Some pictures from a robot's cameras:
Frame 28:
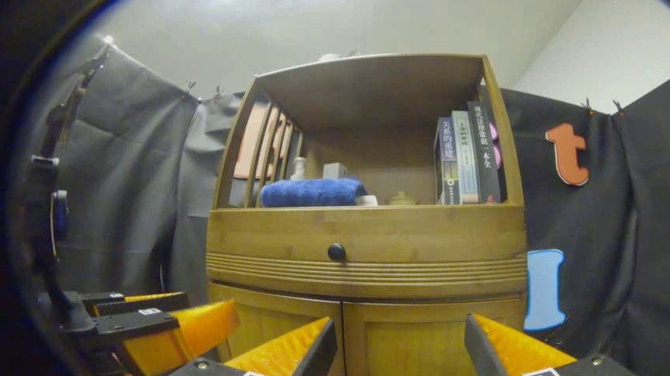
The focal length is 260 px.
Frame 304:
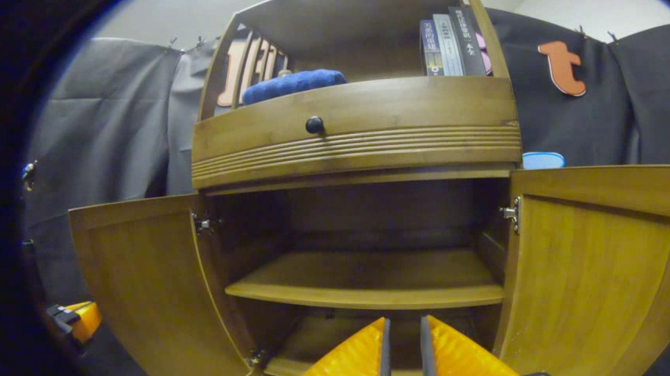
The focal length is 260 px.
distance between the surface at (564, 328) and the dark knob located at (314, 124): 38.6 cm
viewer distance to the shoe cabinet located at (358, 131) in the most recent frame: 31.5 cm
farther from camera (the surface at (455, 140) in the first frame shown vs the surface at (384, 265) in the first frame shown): The surface at (455, 140) in the first frame shown
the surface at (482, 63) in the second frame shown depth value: 34.9 cm
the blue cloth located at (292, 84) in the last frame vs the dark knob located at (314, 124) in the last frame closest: The dark knob
